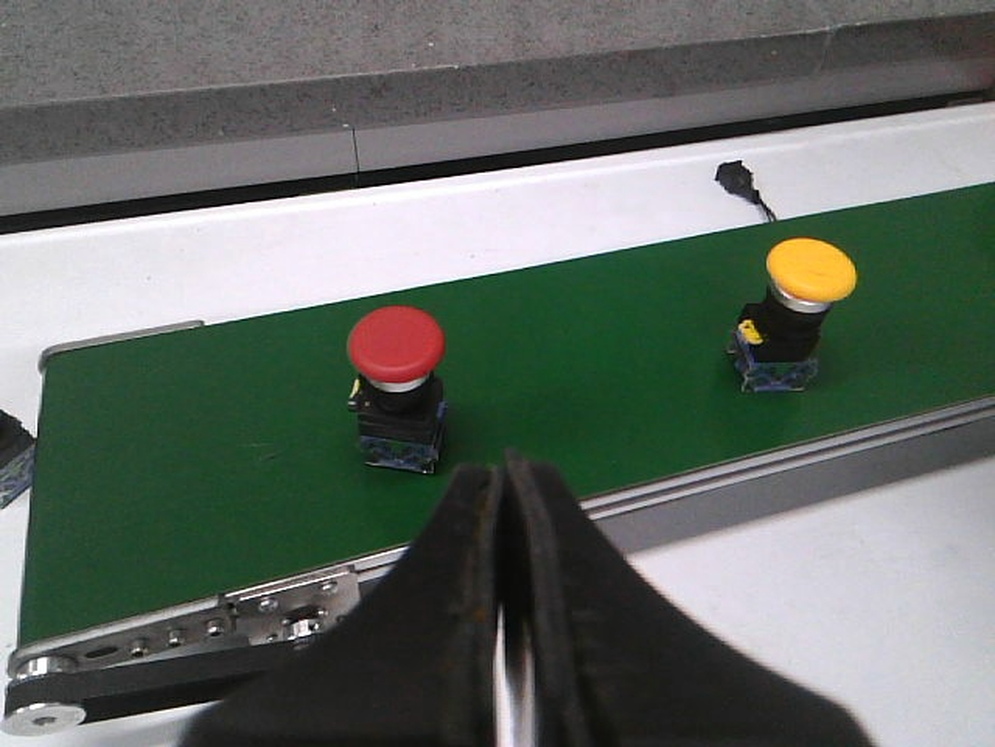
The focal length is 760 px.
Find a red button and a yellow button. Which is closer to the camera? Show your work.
Red button: at (395, 346), depth ≈ 29.8 cm
Yellow button: at (806, 268), depth ≈ 34.2 cm
Depths: 29.8 < 34.2
Closer: red button
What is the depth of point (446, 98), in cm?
54.9
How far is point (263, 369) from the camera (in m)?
0.39
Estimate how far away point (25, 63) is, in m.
0.51
